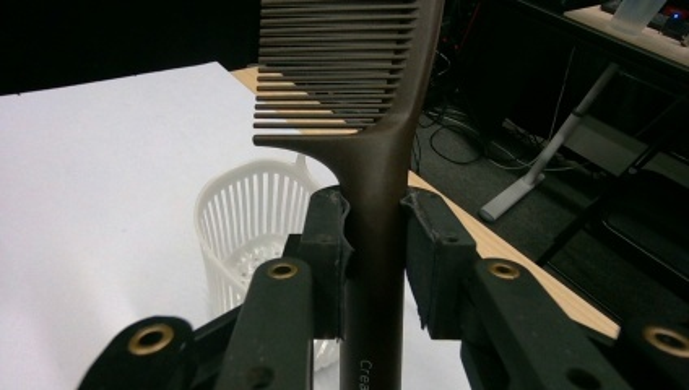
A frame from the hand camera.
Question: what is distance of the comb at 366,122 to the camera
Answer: I'd estimate 0.082 meters.

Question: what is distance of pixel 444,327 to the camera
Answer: I'd estimate 0.074 meters.

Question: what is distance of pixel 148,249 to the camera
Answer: I'd estimate 0.295 meters.

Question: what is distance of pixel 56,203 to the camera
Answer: I'd estimate 0.309 meters.

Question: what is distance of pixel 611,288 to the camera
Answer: I'd estimate 1.246 meters.

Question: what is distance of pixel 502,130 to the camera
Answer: I'd estimate 1.836 meters.

